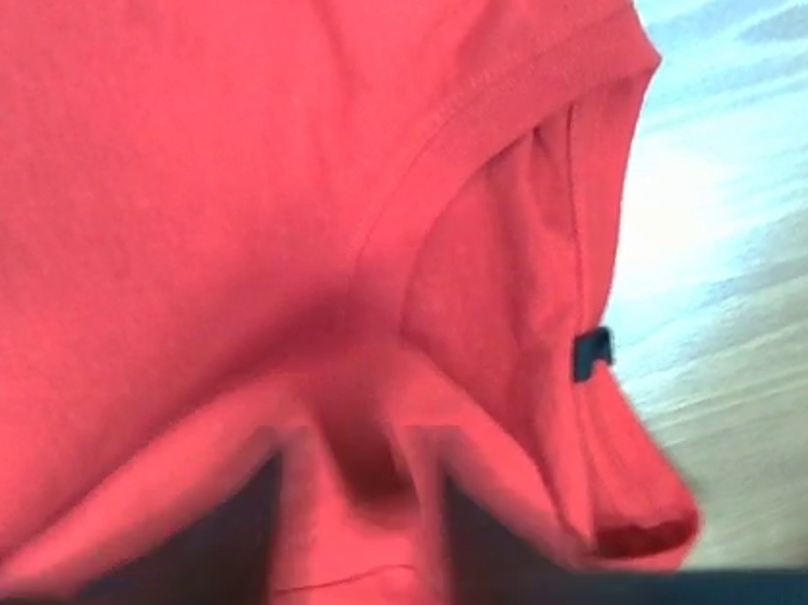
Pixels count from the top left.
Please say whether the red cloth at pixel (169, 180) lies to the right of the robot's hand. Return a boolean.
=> False
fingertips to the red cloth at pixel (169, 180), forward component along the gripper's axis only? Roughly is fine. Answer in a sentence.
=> To be level with the red cloth at pixel (169, 180), the gripper must still advance 9 centimetres.
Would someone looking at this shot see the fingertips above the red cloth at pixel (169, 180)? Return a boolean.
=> False.
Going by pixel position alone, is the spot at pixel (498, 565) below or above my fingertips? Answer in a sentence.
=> In the photo, the spot at pixel (498, 565) is below the fingertips.
